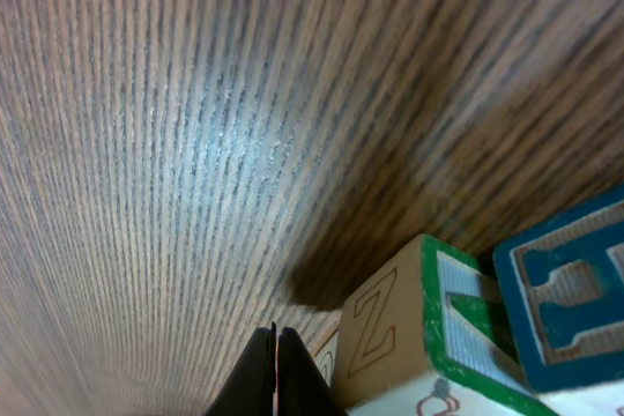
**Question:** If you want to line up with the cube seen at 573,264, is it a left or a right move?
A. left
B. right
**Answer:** B.

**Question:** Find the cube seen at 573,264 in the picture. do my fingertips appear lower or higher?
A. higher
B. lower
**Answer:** B.

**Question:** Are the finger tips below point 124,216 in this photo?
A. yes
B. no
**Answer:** A.

